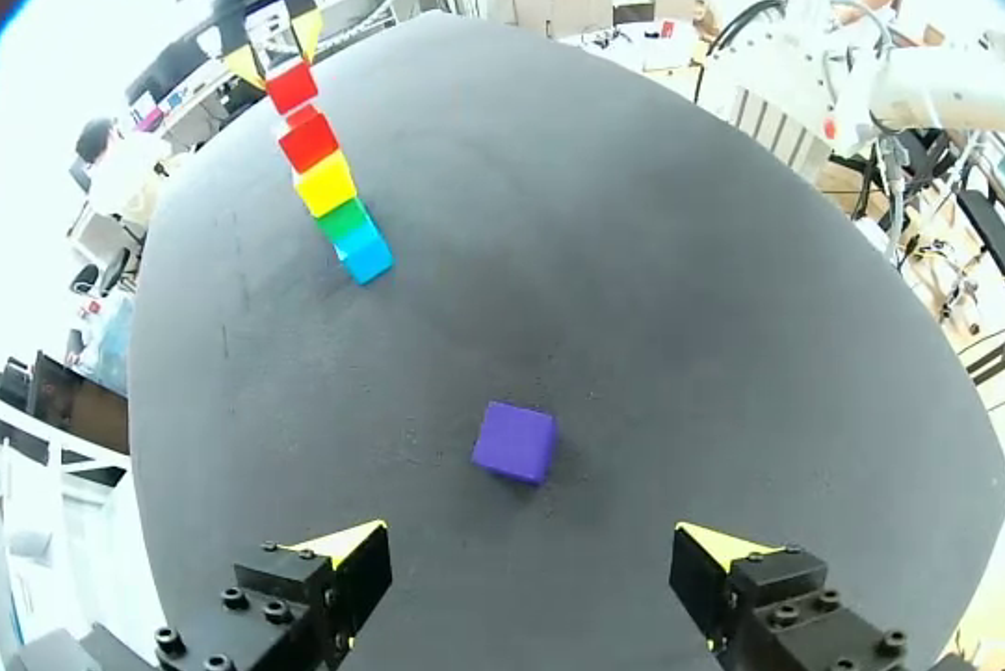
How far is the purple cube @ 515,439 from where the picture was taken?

approx. 17.3 centimeters

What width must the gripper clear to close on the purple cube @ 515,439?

approx. 3.4 centimeters

